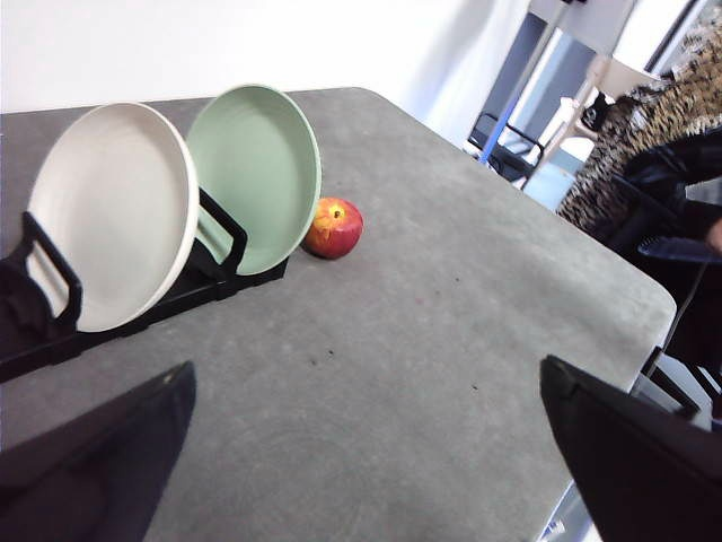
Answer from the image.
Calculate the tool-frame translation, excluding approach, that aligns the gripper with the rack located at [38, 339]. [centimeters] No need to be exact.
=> Left by 27 centimetres; down by 13 centimetres
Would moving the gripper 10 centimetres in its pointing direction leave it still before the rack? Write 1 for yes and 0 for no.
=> 1
